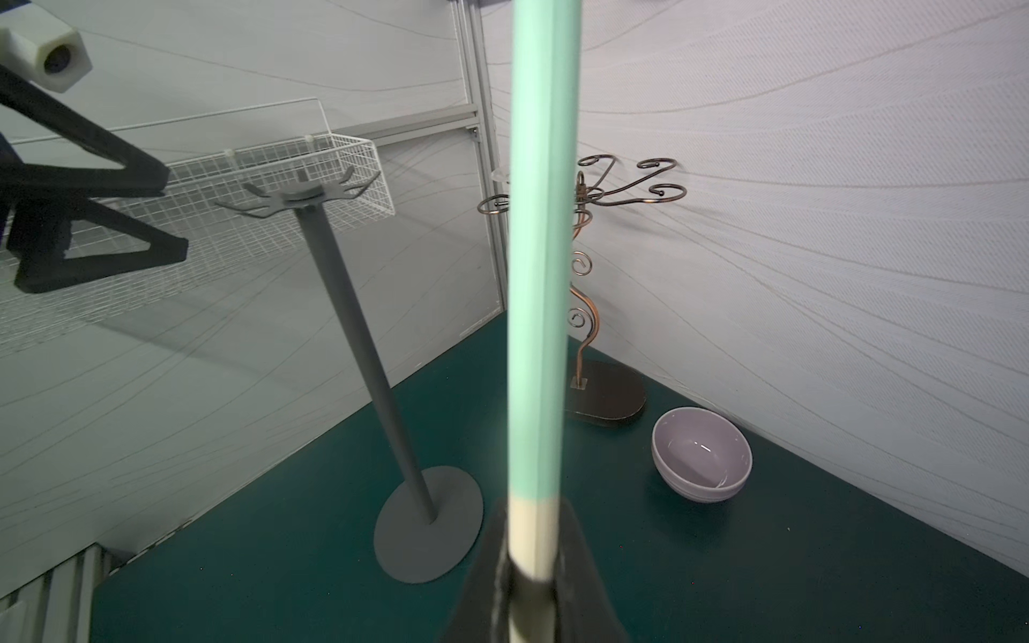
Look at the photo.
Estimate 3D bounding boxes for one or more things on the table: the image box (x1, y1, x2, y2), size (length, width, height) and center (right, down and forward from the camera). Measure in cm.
1. pink bowl: [652, 407, 752, 503]; [12.0, 11.1, 6.5]; [24.5, 18.0, 47.7] cm

